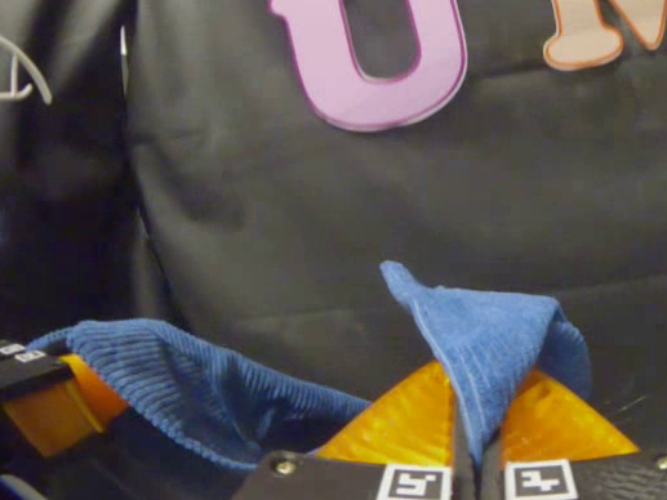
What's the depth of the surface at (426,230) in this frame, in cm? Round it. 56 cm, roughly.
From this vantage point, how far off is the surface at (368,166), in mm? It's about 570 mm away.
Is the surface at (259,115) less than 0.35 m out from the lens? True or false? False
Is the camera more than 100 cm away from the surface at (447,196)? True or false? False
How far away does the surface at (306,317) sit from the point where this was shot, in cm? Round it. 67 cm.
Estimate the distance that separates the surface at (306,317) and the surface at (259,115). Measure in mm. ~363 mm
